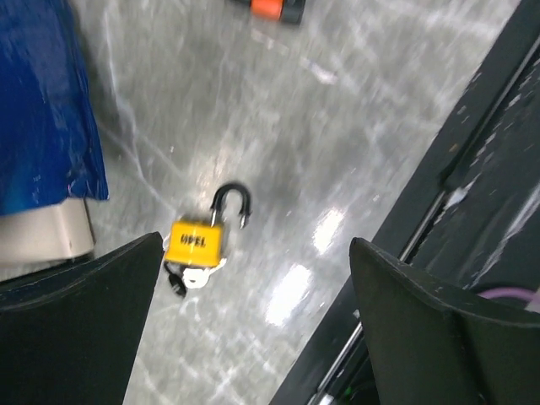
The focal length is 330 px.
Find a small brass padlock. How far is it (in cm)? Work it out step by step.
Location: (196, 242)
Edge pixels: (171, 282), (237, 182)
Size in the image = √((237 - 171)² + (282 - 182)²) = 120 px
Real size ≈ 10.8 cm
Depth = focal length · real size / size in the image = 330 · 10.8 / 120 = 29.7 cm
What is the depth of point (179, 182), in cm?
30.7
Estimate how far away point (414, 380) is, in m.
0.082
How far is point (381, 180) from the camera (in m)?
0.303
